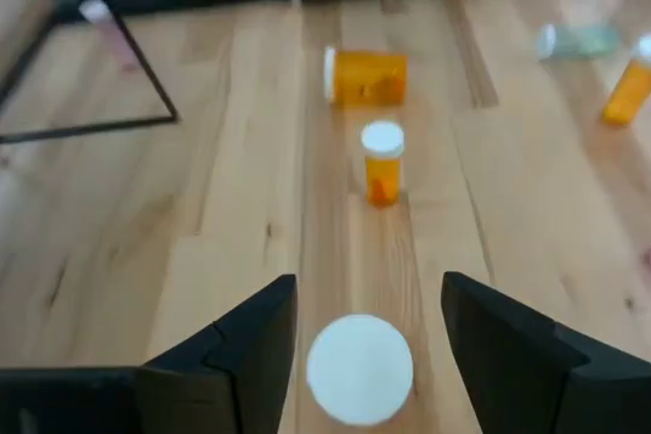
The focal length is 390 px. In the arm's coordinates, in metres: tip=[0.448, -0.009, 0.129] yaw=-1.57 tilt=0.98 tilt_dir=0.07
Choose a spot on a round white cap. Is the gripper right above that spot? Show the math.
Round white cap: at (360, 359)
Going straight down, the gripper lands at: (375, 364)
Error right in the picture ≈ -0.006 m
Error up in the picture ≈ 0.003 m
Picture right, in the arm's axes = (cos(yaw), sin(yaw)) = (cos(-1.57), sin(-1.57)) = (0.001, -1.000)
Picture up, in the arm's axes = (-sin(yaw), cos(yaw)) = (1.000, 0.001)
Move = error right × picture right + error up × picture up = -0.006 × (0.001, -1.000) + 0.003 × (1.000, 0.001) = (0.003, 0.006) m
Target = tip + move = (0.448, -0.009) + (0.003, 0.006) = (0.451, -0.003) m
Distance to move = √(0.003² + 0.006²) = 0.007 m
Lined up (within 0.02 m)? 0.007 < 0.02, so yes
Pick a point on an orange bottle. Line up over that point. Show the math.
Orange bottle: at (366, 74)
Going straight down, the gripper lands at: (375, 364)
Error right in the picture ≈ 0.008 m (as if seen from straight overhead; perspective puts the point's pixel left of the landing spot)
Error up in the picture ≈ 0.245 m
Picture right, in the arm's axes = (cos(yaw), sin(yaw)) = (cos(-1.57), sin(-1.57)) = (0.001, -1.000)
Picture up, in the arm's axes = (-sin(yaw), cos(yaw)) = (1.000, 0.001)
Move = error right × picture right + error up × picture up = 0.008 × (0.001, -1.000) + 0.245 × (1.000, 0.001) = (0.245, -0.008) m
Target = tip + move = (0.448, -0.009) + (0.245, -0.008) = (0.693, -0.017) m
Distance to move = √(0.245² + (-0.008)²) = 0.245 m
Lined up already (within 0.02 m)? 0.245 ≥ 0.02, so no
